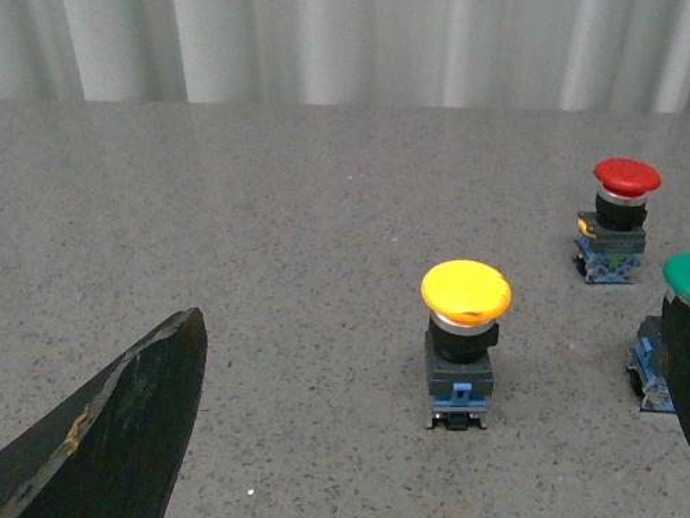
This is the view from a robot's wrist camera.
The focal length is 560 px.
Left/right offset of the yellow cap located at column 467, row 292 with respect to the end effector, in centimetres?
About 3.2 cm to the right.
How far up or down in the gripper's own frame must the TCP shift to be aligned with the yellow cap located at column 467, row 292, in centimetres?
Move the gripper 8.3 cm down.
